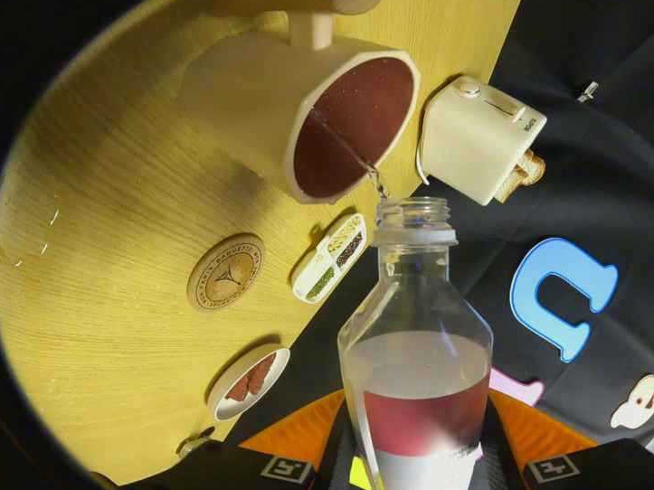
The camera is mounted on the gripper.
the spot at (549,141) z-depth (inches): 27.8
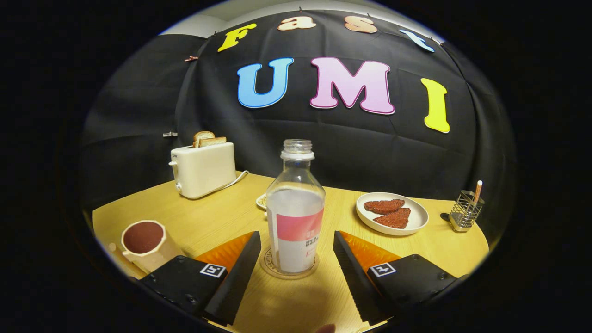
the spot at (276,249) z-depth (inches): 5.8
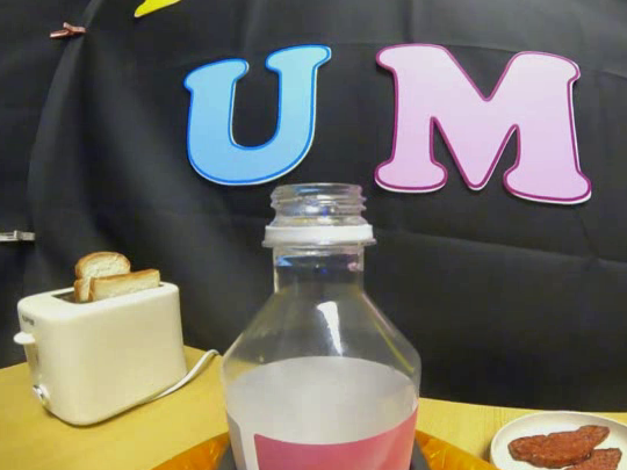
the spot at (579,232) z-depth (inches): 18.9
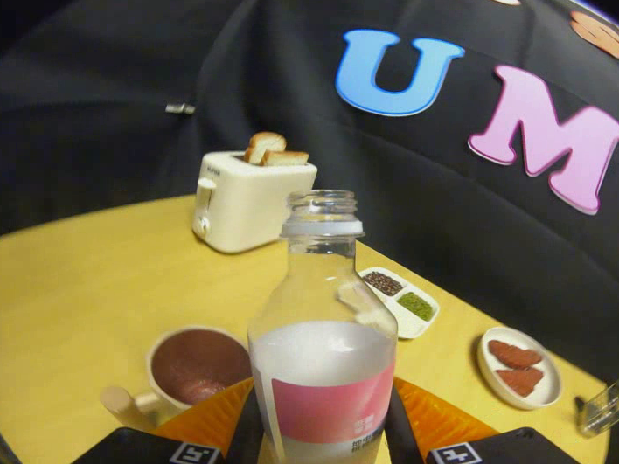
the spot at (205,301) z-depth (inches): 14.8
